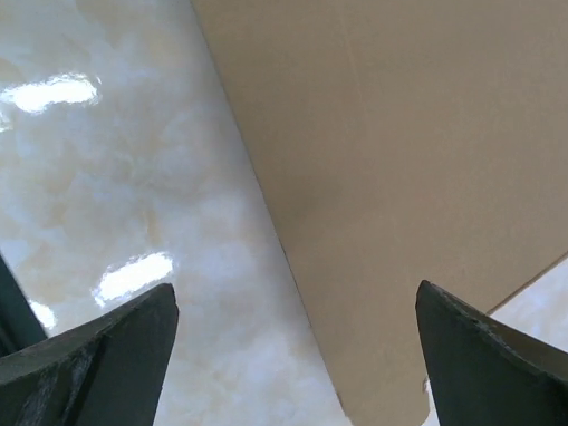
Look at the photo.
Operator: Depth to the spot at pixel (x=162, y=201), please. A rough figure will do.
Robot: 231 millimetres.
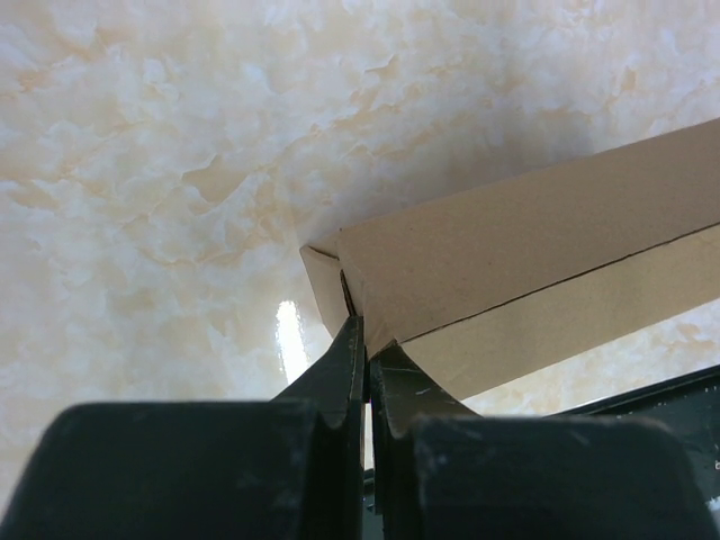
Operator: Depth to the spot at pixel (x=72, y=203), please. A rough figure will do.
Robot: 286 millimetres.
